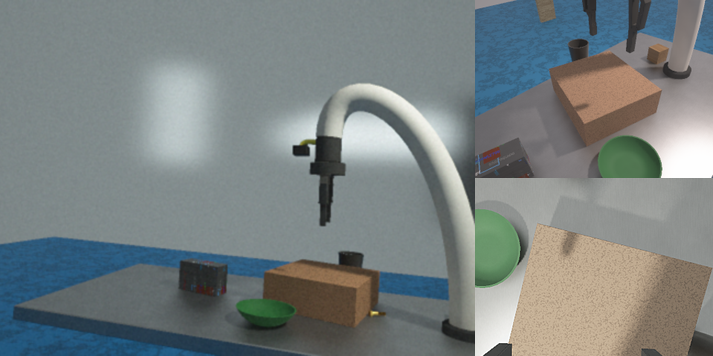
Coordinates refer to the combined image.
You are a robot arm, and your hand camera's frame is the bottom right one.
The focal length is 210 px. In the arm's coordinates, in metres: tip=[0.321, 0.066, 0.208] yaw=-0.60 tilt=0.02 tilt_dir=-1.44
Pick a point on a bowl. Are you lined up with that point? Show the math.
Bowl: pixel (480, 248)
Going straight down, the gripper lands at: (576, 319)
Gap right in the picture ≈ -0.166 m
Gap up in the picture ≈ 0.100 m
Picture right, in the arm's axes = (cos(yaw), sin(yaw)) = (cos(-0.60), sin(-0.60)) = (0.825, -0.565)
Picture up, in the arm's axes = (-sin(yaw), cos(yaw)) = (0.565, 0.825)
Move = gap right * picture right + gap up * picture up = -0.166 * (0.825, -0.565) + 0.100 * (0.565, 0.825) = (-0.080, 0.176) m
Goal = tip + move = (0.321, 0.066) + (-0.080, 0.176) = (0.241, 0.242) m
Length of the move = sqrt((-0.080)^2 + 0.176^2) = 0.193 m
Lined up (within 0.02 m)? 0.193 >= 0.02, so no
